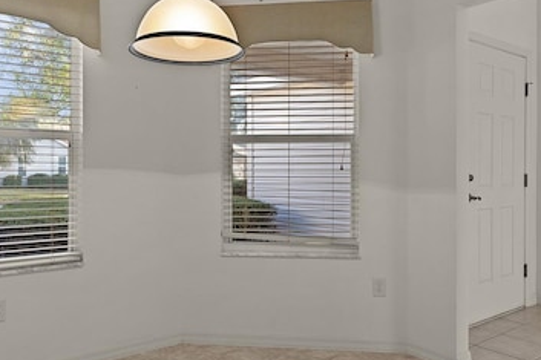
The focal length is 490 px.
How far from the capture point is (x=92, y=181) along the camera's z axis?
10.3 feet

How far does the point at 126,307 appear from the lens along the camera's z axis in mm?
3252

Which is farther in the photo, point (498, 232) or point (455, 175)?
point (498, 232)

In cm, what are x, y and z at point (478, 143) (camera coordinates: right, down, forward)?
(160, -28, 370)

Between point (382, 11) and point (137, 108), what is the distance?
176 cm

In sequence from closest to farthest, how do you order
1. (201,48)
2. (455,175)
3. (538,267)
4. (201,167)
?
(201,48), (455,175), (201,167), (538,267)

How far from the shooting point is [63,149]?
10.1 feet

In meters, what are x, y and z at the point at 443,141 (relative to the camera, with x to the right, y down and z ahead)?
(1.07, -0.24, 2.97)

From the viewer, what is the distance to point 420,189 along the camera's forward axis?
10.2 feet

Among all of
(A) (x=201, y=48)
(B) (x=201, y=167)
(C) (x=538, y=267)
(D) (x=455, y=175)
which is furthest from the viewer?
(C) (x=538, y=267)

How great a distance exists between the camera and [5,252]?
9.46 feet

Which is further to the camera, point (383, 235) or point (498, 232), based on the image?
point (498, 232)

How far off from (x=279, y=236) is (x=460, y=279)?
121cm

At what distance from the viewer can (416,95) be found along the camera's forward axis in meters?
3.14

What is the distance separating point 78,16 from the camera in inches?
119

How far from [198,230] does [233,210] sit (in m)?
0.29

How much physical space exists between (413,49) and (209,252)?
1.94 metres

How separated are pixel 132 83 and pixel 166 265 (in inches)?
50.1

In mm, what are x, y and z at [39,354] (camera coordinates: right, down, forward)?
(-1391, 1052, 2936)

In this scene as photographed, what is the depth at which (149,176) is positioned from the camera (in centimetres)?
334

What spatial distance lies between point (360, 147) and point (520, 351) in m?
1.71

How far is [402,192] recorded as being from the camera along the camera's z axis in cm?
321

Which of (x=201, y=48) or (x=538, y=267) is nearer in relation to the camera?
(x=201, y=48)
